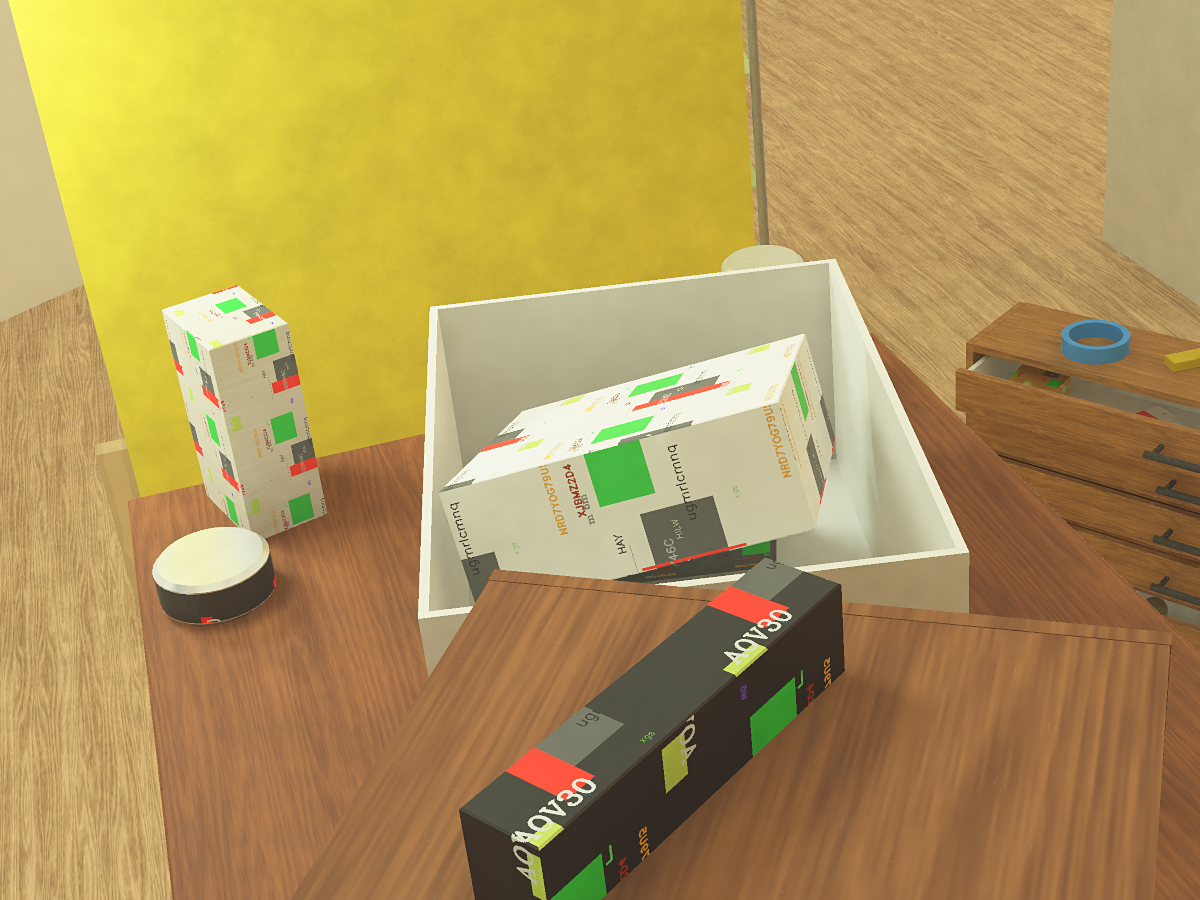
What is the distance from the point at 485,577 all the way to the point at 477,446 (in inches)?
12.91

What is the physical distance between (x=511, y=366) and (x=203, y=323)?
0.760 feet

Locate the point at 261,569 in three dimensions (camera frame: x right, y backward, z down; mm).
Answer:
(-244, -1285, 86)

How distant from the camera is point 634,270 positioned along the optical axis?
1860 mm

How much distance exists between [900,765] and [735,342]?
0.676m

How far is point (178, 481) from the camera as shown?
1.824m

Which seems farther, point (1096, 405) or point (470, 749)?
point (1096, 405)

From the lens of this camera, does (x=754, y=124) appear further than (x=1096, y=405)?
Yes

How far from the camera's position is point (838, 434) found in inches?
53.67

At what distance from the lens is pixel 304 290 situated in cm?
176.8

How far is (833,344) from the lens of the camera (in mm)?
1333

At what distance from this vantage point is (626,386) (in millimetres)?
1215

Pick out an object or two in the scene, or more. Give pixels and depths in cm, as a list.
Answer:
- can (214, 576): 127.2 cm

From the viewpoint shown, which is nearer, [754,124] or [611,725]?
[611,725]

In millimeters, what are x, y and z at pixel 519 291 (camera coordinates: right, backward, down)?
(-83, -1834, -163)

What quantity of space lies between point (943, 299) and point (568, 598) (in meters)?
3.006

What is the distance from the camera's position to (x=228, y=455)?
134.4cm

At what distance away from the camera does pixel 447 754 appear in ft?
2.370
